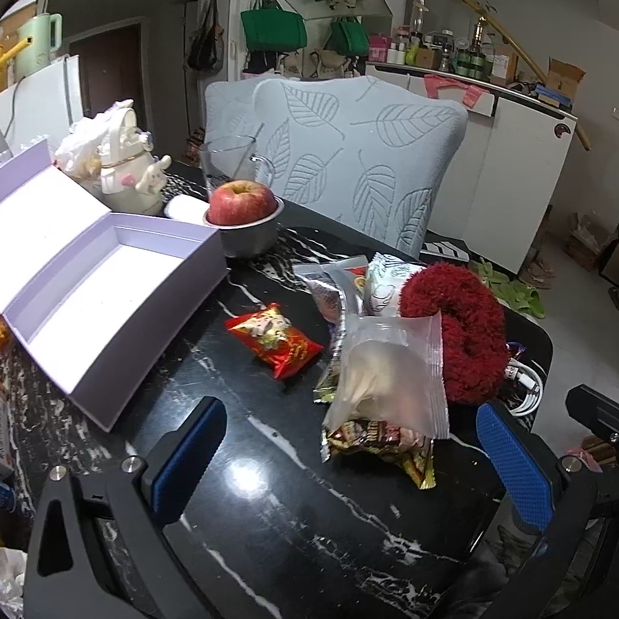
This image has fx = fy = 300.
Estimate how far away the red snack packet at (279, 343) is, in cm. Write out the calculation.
Physical span ≈ 6.3 cm
Edge pixels: (249, 313), (304, 367)
Span in the image = √((304 − 249)² + (367 − 313)²) = 77 px
Distance = focal length × physical span / span in the image = 300 × 6.3 / 77 = 24.5 cm
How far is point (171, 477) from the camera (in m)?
0.063
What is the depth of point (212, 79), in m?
1.616
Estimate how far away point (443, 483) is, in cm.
18.7
